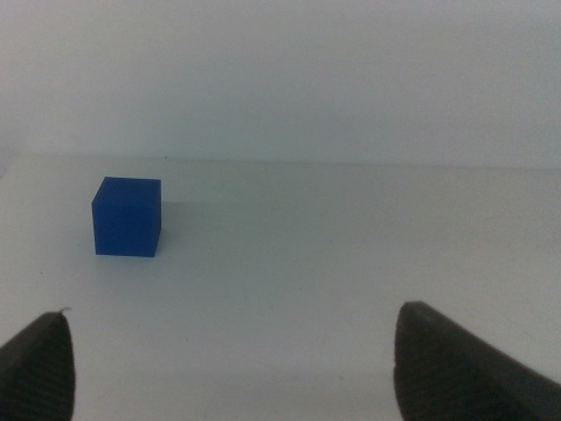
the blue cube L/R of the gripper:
left
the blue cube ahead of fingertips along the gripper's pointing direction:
31 centimetres
